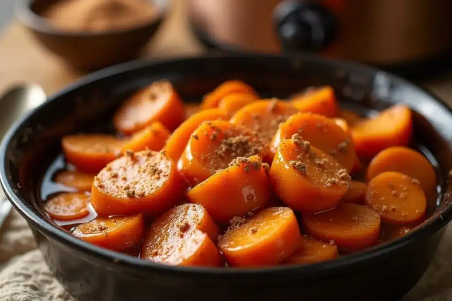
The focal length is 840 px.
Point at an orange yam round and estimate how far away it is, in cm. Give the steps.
Position in the image: (137, 185)
Endpoints: (91, 194), (181, 177)
Apparent size = sqrt((181 - 91)^2 + (194 - 177)^2) = 92 px
True size: about 4.6 cm
Distance = focal length * true size / apparent size = 840 * 4.6 / 92 = 42.0 cm
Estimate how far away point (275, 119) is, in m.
0.46
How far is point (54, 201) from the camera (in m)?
0.45
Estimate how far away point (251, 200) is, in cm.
40.2
